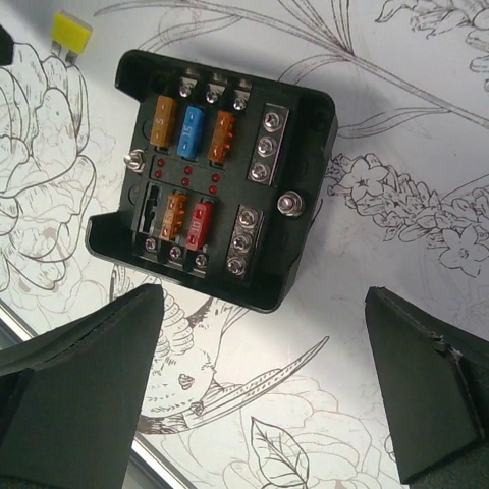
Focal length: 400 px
Looking at this frame, how far are the fingertips from the fuse box at (227,158)? I need it in inches.
~2.2 inches
Which is the closer one to the gripper tips, the small yellow fuse at (70,35) or the small orange fuse at (222,137)?
the small orange fuse
